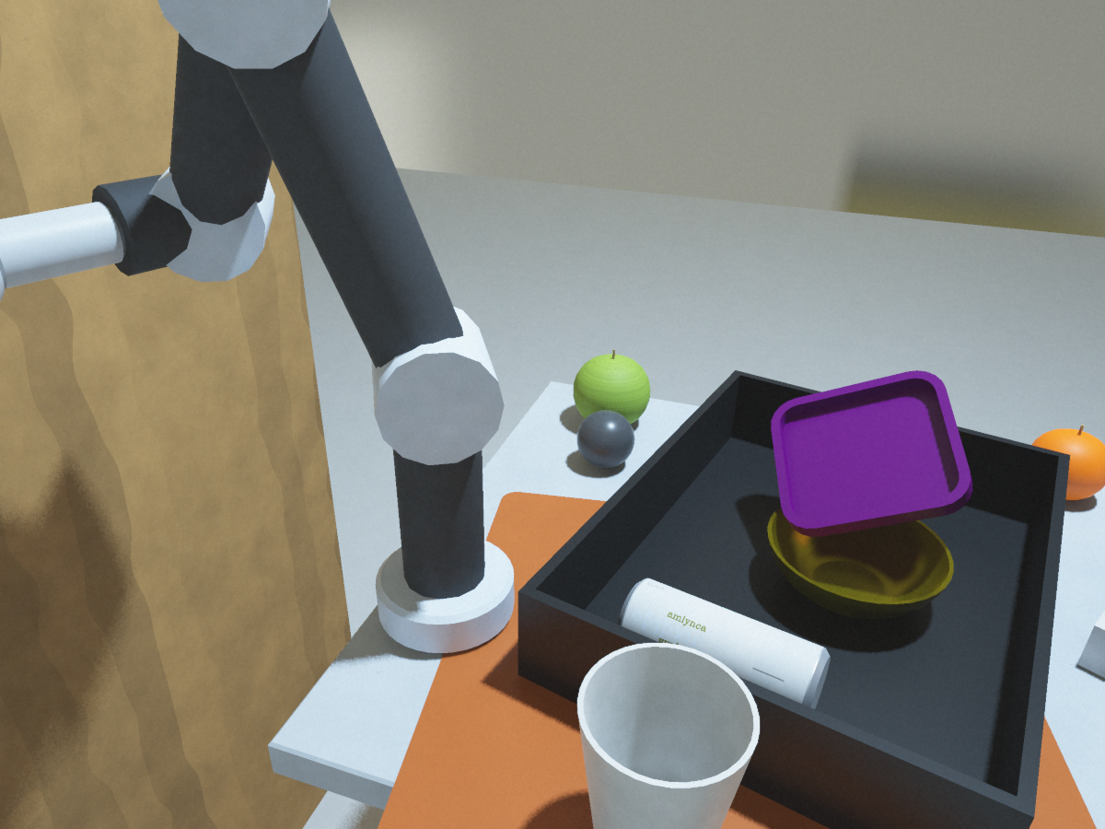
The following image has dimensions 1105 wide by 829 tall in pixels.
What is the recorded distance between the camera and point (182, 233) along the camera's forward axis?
54.4 cm

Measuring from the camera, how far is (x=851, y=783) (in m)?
0.445

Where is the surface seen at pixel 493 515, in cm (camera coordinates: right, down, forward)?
(-5.3, 9.1, 73.0)

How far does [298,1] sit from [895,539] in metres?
0.573

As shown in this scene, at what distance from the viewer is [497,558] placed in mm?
620

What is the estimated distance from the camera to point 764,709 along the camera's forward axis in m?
0.457

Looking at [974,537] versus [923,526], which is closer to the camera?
[923,526]

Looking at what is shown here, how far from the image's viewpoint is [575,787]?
1.600 feet

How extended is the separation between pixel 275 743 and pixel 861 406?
512mm

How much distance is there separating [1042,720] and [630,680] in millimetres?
226

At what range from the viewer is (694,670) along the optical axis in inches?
17.52

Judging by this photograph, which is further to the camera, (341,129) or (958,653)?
(958,653)

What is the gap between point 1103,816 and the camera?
0.478m

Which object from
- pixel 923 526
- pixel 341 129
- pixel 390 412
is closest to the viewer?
pixel 341 129

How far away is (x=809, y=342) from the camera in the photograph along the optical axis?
3016 millimetres

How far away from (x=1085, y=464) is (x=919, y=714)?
0.342 meters

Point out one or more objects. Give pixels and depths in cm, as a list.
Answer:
- tray (869, 455): 65.4 cm
- can (728, 640): 52.4 cm

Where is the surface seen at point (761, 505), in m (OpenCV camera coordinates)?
(0.192, 0.083, 0.745)
